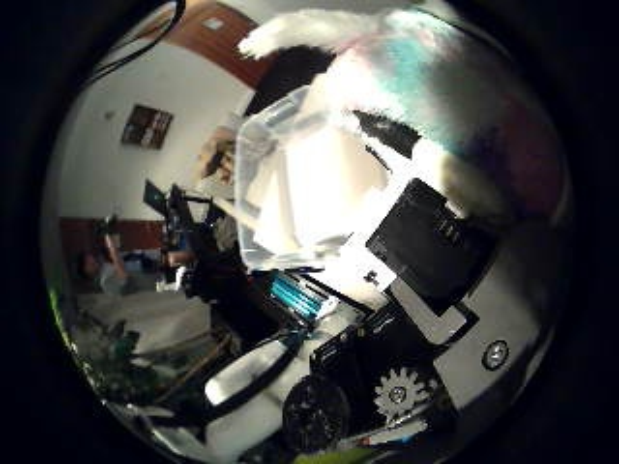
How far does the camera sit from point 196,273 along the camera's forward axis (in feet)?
2.45

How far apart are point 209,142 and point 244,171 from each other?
75.8cm

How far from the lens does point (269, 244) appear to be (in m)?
0.43

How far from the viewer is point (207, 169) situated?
81.5cm

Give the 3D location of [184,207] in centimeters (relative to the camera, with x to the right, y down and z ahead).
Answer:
(-103.7, -17.2, 100.4)

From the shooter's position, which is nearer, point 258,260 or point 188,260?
point 258,260

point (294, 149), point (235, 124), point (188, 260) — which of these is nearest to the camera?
point (294, 149)

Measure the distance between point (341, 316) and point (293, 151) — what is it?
1.986 ft

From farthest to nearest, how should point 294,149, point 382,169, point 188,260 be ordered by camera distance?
point 188,260, point 294,149, point 382,169

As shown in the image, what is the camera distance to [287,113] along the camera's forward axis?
368 millimetres

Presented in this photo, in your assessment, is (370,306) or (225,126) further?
(225,126)

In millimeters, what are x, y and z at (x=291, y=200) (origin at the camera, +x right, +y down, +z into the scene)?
(-53, -95, 492)

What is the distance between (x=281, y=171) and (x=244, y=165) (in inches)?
5.76

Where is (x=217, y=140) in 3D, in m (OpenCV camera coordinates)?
(-0.582, -0.575, 0.767)

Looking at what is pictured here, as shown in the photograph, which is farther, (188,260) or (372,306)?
(188,260)

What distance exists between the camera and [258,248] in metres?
0.40

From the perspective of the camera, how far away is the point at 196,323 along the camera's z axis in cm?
158.2

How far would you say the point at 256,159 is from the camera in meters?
0.45

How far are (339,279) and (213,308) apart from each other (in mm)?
1555

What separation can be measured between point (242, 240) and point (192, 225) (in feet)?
2.86

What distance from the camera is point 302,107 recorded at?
13.71 inches

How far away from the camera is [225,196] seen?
3.443 feet

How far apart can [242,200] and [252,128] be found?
24.8 centimetres
